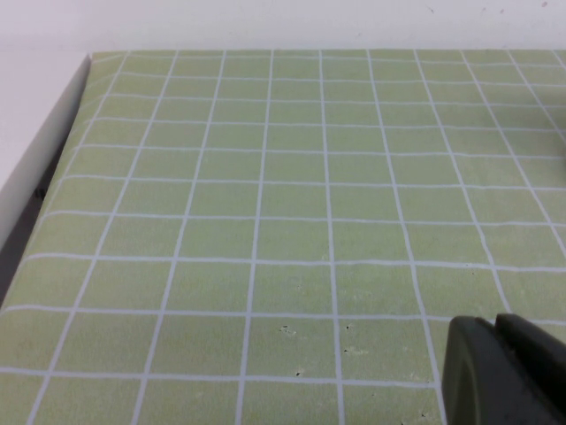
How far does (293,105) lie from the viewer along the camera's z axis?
45.9cm

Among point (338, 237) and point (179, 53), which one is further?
point (179, 53)

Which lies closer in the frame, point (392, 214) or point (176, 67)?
point (392, 214)

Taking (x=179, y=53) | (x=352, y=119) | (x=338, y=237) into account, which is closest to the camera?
(x=338, y=237)

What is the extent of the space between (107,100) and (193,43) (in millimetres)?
125

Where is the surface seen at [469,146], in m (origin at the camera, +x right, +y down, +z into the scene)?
(0.147, -0.057, 0.416)

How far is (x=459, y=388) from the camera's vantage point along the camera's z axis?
0.329ft

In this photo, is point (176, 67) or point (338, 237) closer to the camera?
point (338, 237)

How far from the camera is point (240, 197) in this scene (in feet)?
1.210

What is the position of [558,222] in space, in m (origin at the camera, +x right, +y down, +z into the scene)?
(0.183, 0.002, 0.354)

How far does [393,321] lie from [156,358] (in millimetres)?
127

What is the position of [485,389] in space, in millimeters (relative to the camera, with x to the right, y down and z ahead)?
(31, 26, 82)

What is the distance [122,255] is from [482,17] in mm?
423

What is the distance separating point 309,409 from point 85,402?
0.348 ft

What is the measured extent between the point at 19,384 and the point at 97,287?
0.066m

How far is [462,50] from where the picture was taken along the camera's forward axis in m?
0.541

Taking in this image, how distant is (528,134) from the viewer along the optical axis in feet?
1.411

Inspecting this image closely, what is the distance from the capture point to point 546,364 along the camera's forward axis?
90 millimetres

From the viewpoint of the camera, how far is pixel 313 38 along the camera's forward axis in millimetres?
541

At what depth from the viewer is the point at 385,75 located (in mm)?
500

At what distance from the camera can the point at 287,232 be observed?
13.51 inches

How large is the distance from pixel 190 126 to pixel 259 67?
4.50 inches

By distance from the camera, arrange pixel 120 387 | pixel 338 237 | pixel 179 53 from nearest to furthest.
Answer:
pixel 120 387
pixel 338 237
pixel 179 53
